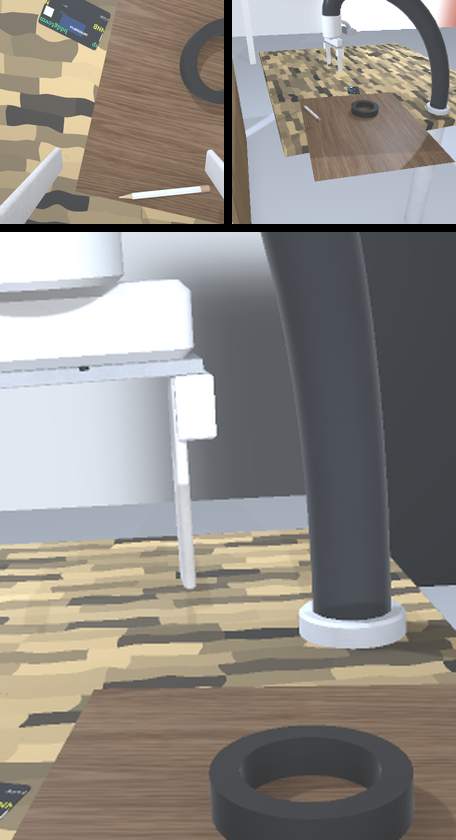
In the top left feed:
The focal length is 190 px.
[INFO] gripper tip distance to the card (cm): 22
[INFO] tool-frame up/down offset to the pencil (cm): down: 13
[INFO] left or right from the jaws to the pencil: right
